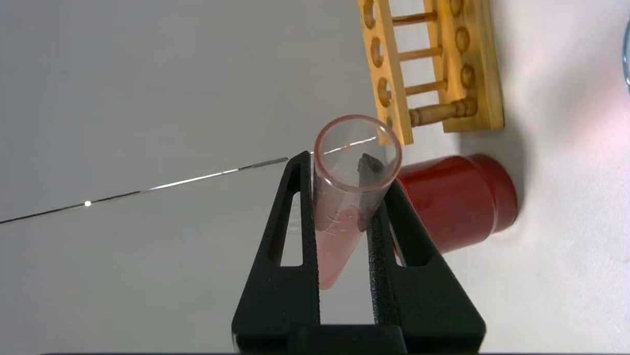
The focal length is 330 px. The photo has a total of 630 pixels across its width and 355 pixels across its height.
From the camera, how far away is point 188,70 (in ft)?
1.355

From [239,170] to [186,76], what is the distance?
5.34 inches

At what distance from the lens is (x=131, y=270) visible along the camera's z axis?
42.6 cm

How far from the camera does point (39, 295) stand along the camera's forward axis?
407 millimetres

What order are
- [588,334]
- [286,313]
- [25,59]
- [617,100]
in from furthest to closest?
[25,59] > [588,334] > [617,100] > [286,313]

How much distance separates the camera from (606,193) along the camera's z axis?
0.198m

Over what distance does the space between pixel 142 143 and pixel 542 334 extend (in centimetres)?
45.9

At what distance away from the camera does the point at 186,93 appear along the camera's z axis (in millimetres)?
416

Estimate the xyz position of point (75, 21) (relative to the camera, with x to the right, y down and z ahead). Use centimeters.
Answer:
(-28.2, -18.3, 37.9)

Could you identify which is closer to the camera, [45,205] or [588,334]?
[588,334]

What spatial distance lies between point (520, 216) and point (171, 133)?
0.388 meters

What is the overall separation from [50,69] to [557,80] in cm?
49.9

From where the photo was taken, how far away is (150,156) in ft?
1.362

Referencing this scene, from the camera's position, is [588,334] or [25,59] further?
[25,59]

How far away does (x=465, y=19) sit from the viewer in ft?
0.847

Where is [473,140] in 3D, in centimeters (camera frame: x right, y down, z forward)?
(14.3, -3.4, 30.3)

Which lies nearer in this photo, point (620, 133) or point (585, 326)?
point (620, 133)

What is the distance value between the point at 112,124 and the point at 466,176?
0.400 metres

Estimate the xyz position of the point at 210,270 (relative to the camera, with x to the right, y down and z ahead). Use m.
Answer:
(-0.142, 0.125, 0.448)

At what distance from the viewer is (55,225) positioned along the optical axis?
0.400 meters

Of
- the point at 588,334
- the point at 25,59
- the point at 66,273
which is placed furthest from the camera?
the point at 66,273

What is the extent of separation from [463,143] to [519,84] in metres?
0.085

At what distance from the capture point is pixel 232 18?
0.418 m
